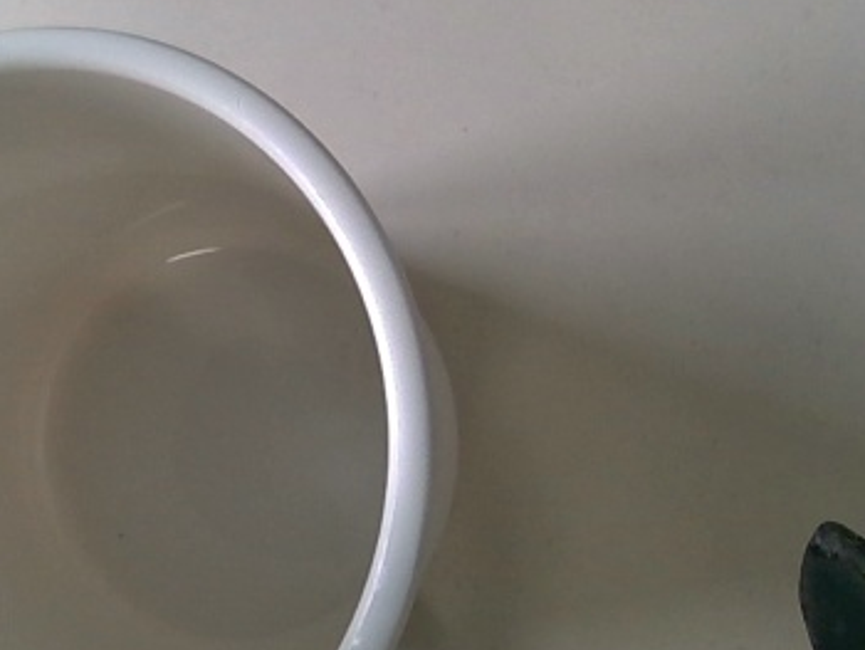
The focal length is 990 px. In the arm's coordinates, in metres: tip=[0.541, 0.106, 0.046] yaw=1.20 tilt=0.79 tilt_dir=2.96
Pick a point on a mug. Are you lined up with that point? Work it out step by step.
Mug: at (58, 290)
Spot straight below the gripper: (391, 548)
Offset right in the image ≈ -0.067 m
Offset up in the image ≈ 0.048 m
Image right, in the arm's axes = (cos(yaw), sin(yaw)) = (cos(1.20), sin(1.20)) = (0.362, 0.932)
Image up, in the arm's axes = (-sin(yaw), cos(yaw)) = (-0.932, 0.362)
Move = offset right × image right + offset up × image up = -0.067 × (0.362, 0.932) + 0.048 × (-0.932, 0.362) = (-0.069, -0.045) m
Goal = tip + move = (0.541, 0.106) + (-0.069, -0.045) = (0.472, 0.061) m
Length of the move = √((-0.069)² + (-0.045)²) = 0.082 m
Lined up (within 0.02 m)? 0.082 ≥ 0.02, so no
